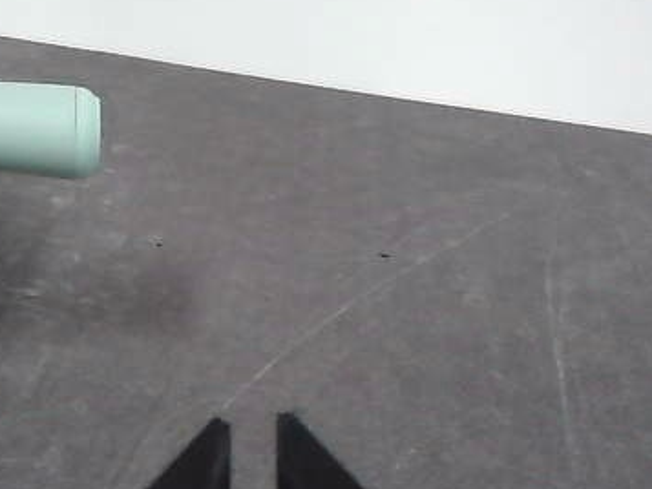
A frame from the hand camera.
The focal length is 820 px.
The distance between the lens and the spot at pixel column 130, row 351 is 0.352 m.
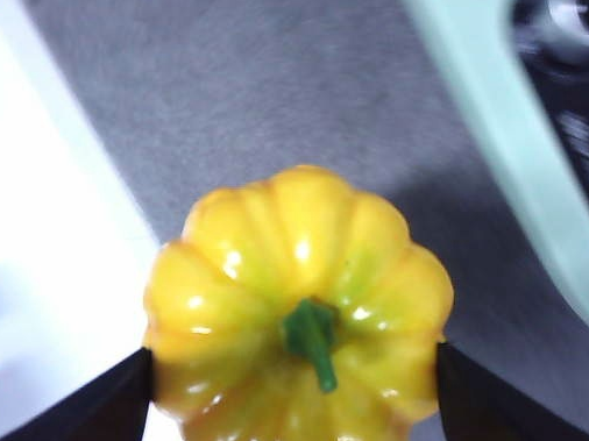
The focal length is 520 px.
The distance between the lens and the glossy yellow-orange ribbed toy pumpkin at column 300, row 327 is 0.110 m.
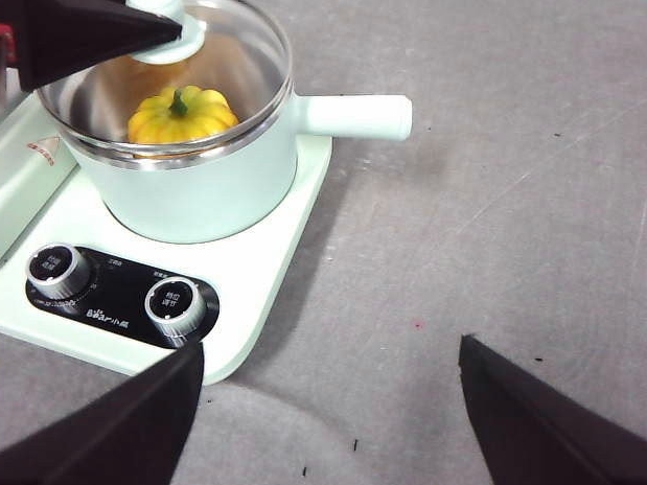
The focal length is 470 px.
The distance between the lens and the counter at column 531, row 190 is 0.438 m.
